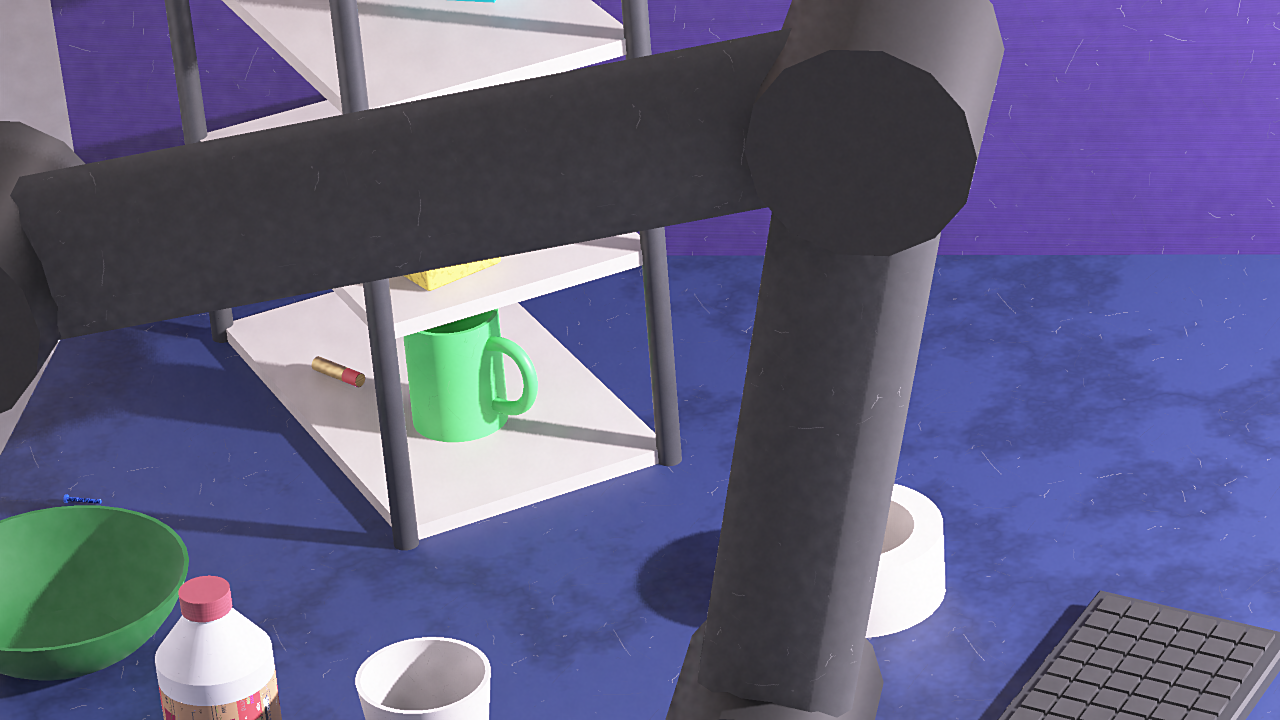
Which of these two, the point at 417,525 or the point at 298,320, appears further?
the point at 298,320

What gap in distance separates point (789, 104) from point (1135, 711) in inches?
27.06

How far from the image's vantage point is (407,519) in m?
2.56

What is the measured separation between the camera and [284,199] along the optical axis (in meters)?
1.82

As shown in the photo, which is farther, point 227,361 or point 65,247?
point 227,361

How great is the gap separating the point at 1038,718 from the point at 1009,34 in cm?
64.3

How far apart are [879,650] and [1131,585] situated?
0.17m

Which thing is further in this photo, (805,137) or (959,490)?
(959,490)

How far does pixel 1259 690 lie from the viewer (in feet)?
7.71

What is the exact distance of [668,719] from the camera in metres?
1.99

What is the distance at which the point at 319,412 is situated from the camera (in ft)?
8.92

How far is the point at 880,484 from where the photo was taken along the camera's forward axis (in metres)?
1.90

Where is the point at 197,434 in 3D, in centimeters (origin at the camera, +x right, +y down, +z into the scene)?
(-30.9, 5.2, 272.7)

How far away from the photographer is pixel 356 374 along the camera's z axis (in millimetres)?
2742

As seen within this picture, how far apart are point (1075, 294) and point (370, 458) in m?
0.53

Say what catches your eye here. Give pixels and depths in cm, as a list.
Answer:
- bottle (215,660): 227.2 cm
- bowl (83,588): 254.3 cm

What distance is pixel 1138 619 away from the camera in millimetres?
2415

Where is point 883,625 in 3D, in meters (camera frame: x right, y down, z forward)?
(0.153, 0.166, 2.444)
